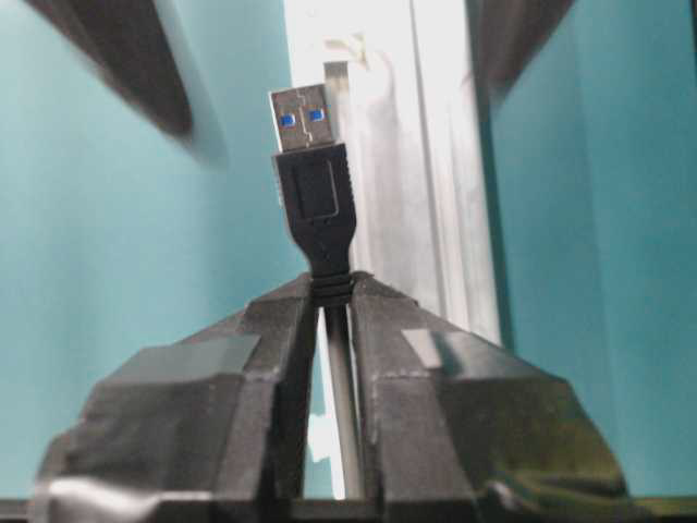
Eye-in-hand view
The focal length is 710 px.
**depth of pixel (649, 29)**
About 25.9 cm.

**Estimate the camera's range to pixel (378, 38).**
About 23.6 cm.

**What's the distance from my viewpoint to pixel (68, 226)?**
About 26.3 cm.

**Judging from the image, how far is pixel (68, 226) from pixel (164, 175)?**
About 4.1 cm.

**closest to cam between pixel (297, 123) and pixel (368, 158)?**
Pixel (297, 123).

